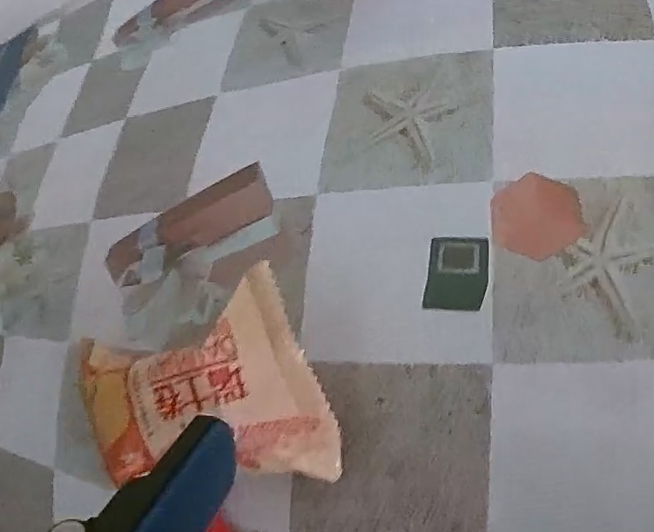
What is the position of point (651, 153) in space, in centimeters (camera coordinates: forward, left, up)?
(15.5, -10.9, 3.9)

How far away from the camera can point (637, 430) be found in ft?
0.433

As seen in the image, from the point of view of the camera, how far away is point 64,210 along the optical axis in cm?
27.9

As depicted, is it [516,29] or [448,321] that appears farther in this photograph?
[516,29]

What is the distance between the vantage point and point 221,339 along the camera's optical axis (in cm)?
15.4

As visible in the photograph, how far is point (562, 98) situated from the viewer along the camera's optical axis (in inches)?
6.93

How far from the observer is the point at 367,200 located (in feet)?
0.641

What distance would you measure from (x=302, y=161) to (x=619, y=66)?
0.428 ft

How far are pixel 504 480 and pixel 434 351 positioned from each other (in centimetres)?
4.7

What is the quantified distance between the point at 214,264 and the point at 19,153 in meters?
0.224

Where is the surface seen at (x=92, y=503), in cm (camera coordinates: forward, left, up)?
(20.9, 11.1, -10.3)

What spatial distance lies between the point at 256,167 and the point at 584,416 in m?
0.160

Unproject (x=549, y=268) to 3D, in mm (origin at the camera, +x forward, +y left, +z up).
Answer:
(159, -70, -1)

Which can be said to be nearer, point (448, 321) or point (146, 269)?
point (448, 321)

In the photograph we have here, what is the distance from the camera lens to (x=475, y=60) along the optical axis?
19.8 cm

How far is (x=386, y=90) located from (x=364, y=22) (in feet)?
0.153

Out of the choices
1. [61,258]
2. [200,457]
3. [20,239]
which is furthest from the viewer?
[20,239]

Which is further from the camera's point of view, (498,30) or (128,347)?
(128,347)

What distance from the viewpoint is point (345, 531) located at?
0.160m

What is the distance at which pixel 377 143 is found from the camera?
20.2cm

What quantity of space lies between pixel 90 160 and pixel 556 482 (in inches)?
11.01

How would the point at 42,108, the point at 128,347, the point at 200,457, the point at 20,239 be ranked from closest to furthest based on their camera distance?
the point at 200,457
the point at 128,347
the point at 20,239
the point at 42,108

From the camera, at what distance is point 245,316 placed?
6.28 inches
